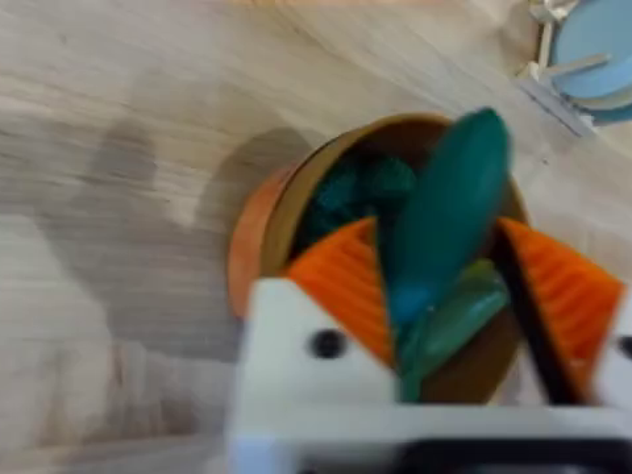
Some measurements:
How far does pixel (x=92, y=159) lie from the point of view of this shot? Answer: About 8.9 inches.
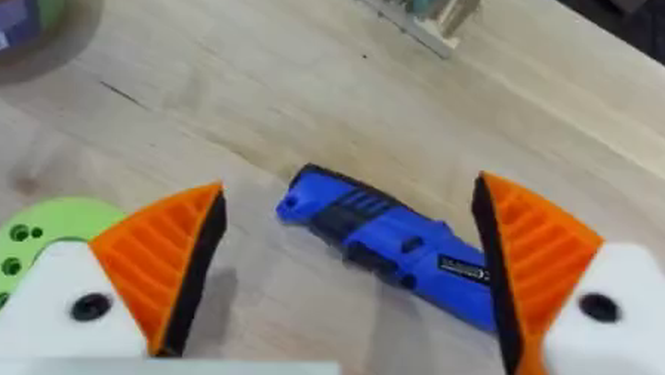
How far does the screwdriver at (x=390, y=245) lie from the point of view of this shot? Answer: About 13.9 inches.
